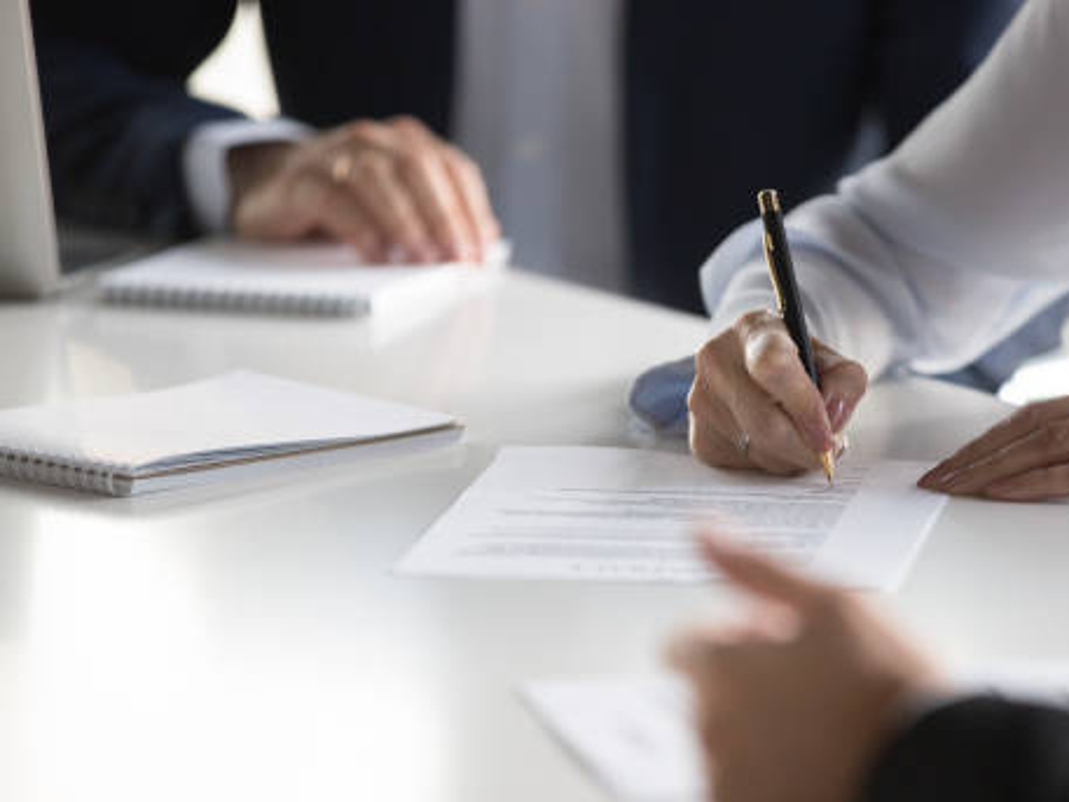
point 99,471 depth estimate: 108.3 cm
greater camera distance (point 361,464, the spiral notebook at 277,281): The spiral notebook at 277,281
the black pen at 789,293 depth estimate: 114.5 cm
